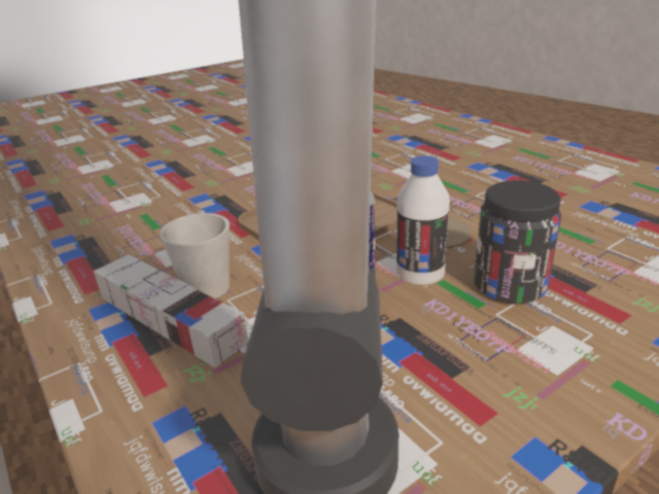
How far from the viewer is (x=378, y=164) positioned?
0.948 metres

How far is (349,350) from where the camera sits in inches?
11.85

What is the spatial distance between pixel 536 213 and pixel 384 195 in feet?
1.115

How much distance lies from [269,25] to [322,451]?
0.272 meters

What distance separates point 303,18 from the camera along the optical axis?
0.744ft

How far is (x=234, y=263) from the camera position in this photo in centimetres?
68.1

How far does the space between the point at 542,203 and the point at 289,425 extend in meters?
0.341

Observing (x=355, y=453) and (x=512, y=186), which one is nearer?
(x=355, y=453)

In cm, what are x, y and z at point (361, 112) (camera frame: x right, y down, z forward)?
(1.6, -6.5, 26.0)

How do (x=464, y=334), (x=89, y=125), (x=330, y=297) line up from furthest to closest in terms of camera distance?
(x=89, y=125) > (x=464, y=334) > (x=330, y=297)

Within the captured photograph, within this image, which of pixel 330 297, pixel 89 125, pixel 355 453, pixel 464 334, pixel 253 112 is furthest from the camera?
pixel 89 125

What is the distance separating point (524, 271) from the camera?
0.549 m

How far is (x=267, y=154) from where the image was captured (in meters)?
0.266

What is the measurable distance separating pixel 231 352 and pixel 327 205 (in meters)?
0.299

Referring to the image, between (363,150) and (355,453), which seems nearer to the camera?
(363,150)

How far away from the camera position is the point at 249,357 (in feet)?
1.010

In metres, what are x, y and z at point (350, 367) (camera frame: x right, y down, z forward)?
(0.012, 0.070, 0.308)

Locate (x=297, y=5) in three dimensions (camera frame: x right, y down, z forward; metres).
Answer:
(-0.014, -0.102, 0.225)

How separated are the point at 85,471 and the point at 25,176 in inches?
29.32

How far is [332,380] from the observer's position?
12.33 inches

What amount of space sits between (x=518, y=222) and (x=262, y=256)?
0.314m

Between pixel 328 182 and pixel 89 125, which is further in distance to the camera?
pixel 89 125

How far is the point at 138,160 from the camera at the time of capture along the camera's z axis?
1033mm
